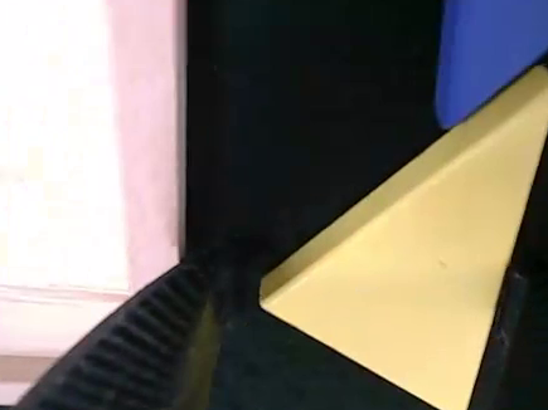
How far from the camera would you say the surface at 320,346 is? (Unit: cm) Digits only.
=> 14.2
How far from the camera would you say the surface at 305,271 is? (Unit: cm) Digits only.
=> 11.1
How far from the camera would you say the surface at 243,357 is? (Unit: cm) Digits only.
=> 14.5
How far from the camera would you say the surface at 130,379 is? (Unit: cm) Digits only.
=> 9.0
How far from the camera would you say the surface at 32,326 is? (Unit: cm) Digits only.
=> 13.8
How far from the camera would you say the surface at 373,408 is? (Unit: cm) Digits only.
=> 15.9
